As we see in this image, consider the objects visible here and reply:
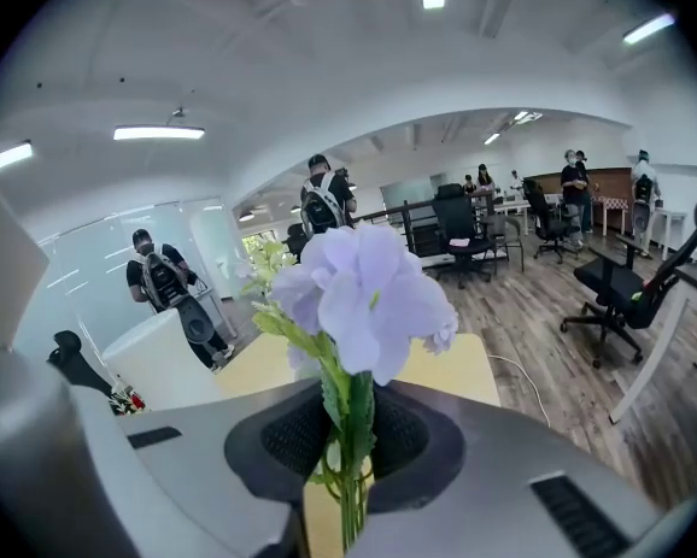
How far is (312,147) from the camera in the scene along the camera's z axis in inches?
109.79

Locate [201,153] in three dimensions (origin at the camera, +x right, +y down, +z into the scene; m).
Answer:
(-3.113, -2.714, 2.877)

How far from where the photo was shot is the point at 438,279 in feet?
7.76

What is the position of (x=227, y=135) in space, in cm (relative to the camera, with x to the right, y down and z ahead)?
(-252.0, -302.8, 288.0)

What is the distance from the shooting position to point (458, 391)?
247 mm

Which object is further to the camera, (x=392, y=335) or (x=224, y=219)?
(x=224, y=219)

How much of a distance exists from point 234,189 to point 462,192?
4.44 m

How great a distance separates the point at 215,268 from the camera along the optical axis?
330.9cm

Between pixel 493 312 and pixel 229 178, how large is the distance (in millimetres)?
5292

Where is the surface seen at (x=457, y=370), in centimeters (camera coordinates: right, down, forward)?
(20.0, 16.6, 28.4)

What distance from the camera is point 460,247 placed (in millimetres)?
1950

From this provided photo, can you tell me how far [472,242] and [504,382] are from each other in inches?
65.21

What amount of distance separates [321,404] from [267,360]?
45.9cm

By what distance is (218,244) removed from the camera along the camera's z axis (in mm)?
3432

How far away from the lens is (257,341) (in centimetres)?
55.0

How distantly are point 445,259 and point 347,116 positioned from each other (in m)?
2.83

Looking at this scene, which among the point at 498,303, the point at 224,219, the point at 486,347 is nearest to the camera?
the point at 486,347

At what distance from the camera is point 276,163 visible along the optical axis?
3073 millimetres

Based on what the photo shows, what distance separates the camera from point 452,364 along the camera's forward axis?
30.0 cm

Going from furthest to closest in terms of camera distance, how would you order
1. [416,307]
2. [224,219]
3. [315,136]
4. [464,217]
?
[224,219]
[315,136]
[464,217]
[416,307]

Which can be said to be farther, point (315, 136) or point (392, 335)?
point (315, 136)

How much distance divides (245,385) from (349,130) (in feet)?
11.30

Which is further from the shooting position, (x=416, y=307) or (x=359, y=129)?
(x=359, y=129)
